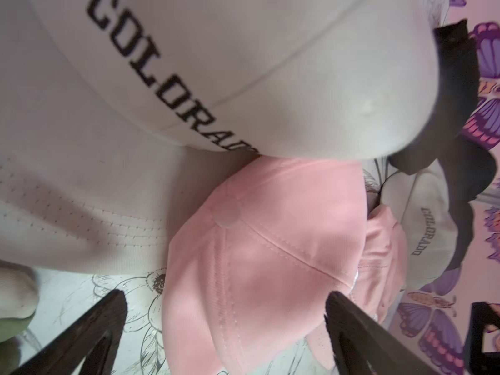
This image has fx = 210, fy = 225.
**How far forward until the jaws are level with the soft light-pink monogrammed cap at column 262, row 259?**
The soft light-pink monogrammed cap at column 262, row 259 is 2.7 centimeters ahead.

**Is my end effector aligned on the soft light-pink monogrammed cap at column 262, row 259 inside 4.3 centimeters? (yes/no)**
yes

